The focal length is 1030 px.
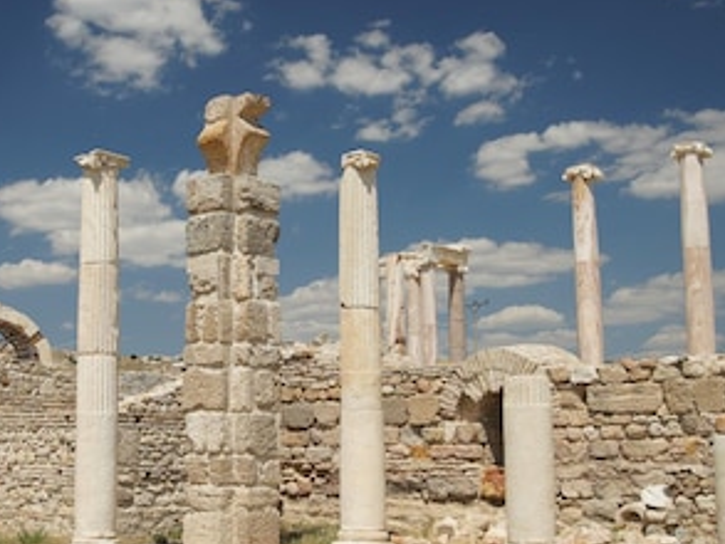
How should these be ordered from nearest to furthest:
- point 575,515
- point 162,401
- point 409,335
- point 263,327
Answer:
point 263,327 → point 575,515 → point 162,401 → point 409,335

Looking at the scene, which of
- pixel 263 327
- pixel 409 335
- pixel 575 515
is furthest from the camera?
pixel 409 335

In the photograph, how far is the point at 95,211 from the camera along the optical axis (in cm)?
1263

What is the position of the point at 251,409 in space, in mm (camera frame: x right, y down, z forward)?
(-1411, 1743, 12954)

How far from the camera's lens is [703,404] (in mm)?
15356

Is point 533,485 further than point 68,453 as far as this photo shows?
No

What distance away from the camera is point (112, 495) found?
12036 millimetres

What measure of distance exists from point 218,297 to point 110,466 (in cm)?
255

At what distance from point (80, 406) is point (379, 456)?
3.66 m

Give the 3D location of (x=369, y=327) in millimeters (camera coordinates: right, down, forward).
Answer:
(76, 682, 12616)

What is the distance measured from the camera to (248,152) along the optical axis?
13.5 metres

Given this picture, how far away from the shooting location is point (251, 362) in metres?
13.0

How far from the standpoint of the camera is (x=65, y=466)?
18.5 meters

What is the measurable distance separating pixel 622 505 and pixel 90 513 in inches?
312

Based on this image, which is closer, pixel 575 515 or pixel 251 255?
pixel 251 255

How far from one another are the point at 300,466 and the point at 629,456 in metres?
5.78

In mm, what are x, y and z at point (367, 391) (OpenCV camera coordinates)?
(48, 1437, 12372)

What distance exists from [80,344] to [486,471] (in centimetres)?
736

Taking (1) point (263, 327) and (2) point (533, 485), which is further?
(1) point (263, 327)

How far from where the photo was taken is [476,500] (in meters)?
16.7

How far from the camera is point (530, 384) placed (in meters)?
11.4

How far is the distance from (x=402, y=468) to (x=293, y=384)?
2696 mm

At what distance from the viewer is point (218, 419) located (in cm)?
1282
